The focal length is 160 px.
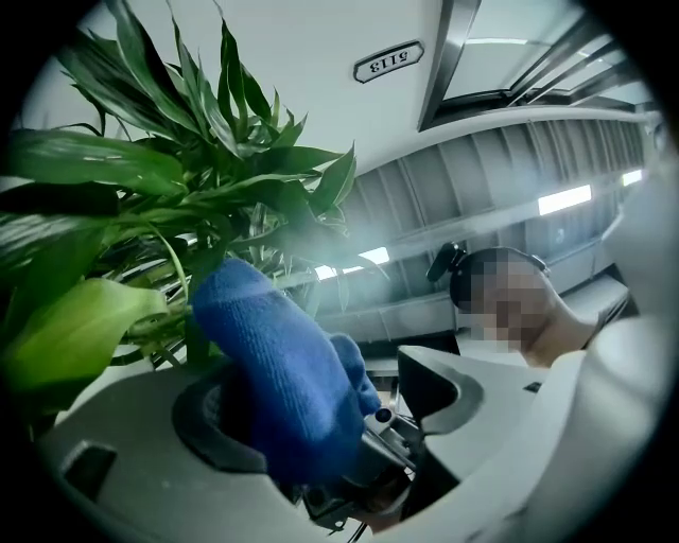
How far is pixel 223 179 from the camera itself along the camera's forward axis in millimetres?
188

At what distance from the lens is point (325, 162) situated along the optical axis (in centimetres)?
22.5

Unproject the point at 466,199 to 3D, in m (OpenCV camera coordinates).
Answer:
(1.551, -0.849, 1.549)

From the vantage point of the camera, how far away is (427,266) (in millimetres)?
2040

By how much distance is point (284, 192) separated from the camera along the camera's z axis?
190 millimetres

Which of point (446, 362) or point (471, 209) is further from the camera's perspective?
point (471, 209)

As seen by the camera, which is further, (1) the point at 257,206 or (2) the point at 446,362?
(1) the point at 257,206

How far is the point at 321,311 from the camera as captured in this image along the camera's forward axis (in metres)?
2.789

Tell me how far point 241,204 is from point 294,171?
10.4cm

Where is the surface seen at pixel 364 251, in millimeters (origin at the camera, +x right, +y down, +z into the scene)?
(329, -226, 2002)

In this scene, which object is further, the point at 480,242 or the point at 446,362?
the point at 480,242

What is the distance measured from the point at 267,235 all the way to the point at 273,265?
96 mm

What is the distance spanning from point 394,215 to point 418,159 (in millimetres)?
762

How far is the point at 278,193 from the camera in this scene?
195 mm

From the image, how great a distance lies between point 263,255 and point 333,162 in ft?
0.695

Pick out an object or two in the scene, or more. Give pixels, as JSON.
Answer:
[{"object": "cloth", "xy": [281, 372]}]

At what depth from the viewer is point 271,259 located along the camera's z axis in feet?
1.015

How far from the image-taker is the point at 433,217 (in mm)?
1784
